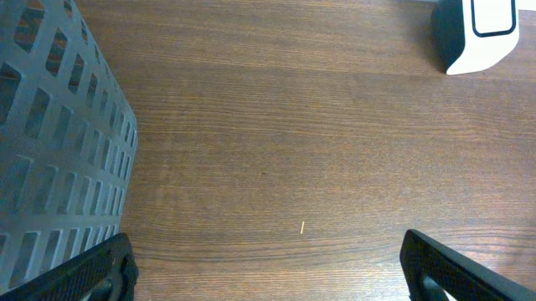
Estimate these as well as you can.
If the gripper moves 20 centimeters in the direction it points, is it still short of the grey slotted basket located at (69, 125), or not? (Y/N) N.
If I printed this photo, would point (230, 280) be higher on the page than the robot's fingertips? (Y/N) N.
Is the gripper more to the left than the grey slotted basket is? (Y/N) N.
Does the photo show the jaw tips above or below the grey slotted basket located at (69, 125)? Below.
